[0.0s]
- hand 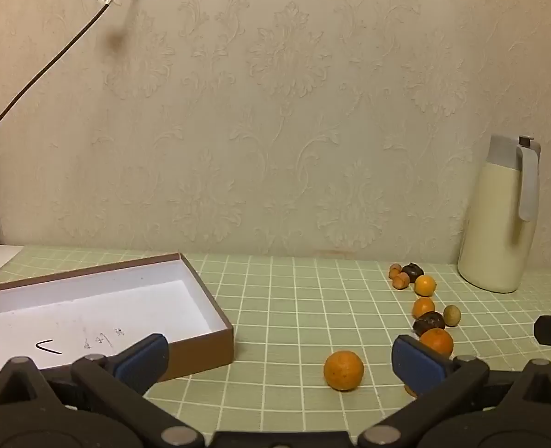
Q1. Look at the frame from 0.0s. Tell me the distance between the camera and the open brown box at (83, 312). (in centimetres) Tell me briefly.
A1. Approximately 40.0 centimeters.

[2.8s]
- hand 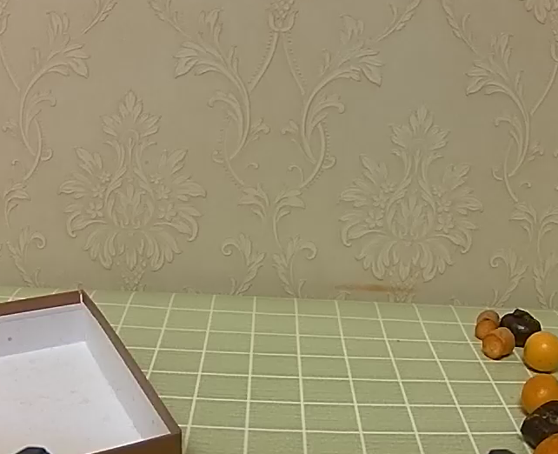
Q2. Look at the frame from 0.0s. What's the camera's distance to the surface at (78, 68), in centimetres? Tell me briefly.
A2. 52.5 centimeters.

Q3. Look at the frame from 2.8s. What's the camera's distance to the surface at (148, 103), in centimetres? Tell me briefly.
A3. Somewhere near 57.8 centimeters.

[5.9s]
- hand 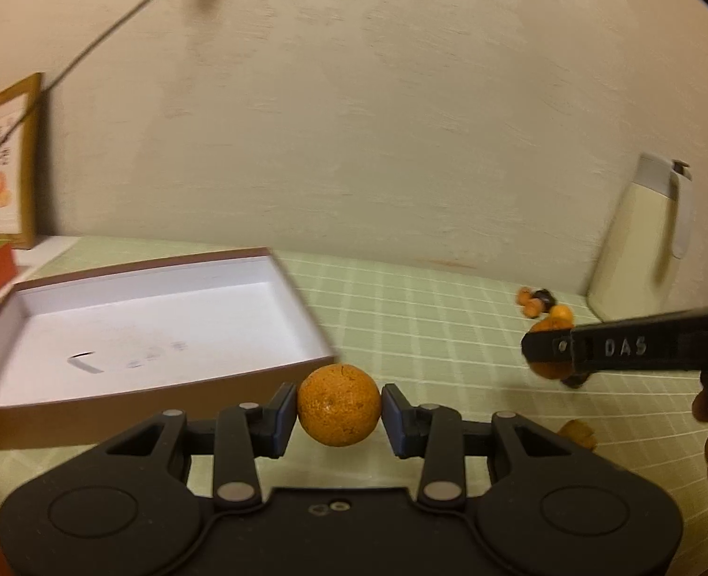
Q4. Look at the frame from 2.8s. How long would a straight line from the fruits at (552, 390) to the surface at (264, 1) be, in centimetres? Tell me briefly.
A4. I get 40.0 centimeters.

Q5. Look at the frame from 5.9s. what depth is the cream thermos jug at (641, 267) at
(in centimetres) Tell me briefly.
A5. I'd say 37.1 centimeters.

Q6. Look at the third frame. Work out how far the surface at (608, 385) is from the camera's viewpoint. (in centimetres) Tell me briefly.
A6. 30.4 centimeters from the camera.

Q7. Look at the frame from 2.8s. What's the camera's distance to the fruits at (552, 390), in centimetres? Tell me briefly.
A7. The fruits at (552, 390) sit about 42.1 centimeters away.

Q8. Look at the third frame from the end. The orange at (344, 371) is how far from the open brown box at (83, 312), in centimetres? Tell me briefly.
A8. Approximately 34.1 centimeters.

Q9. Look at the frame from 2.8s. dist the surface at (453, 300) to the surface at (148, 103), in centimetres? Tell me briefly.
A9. 35.3 centimeters

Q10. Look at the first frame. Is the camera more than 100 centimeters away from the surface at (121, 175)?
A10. No.

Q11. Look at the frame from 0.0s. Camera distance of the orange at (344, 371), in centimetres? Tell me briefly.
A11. 29.6 centimeters or so.

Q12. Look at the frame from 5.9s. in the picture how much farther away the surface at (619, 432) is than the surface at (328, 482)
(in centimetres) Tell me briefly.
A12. Roughly 4.7 centimeters.

